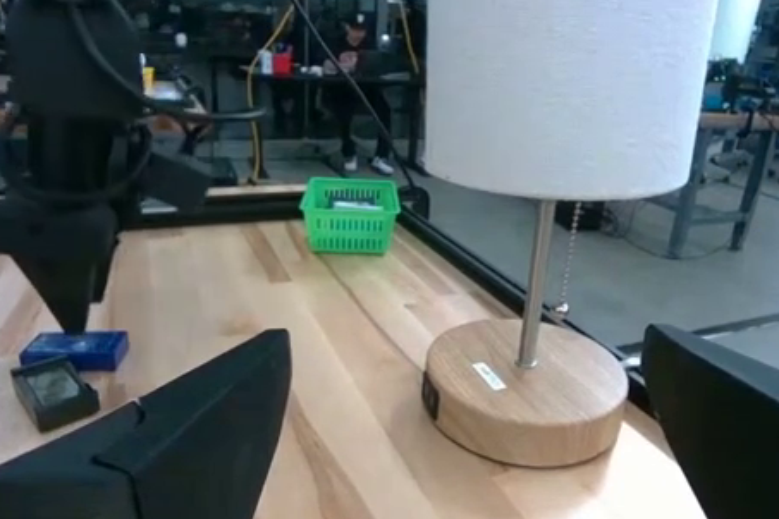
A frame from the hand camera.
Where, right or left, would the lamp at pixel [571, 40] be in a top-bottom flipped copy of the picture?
Right.

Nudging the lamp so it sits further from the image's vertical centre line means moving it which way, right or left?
Right.

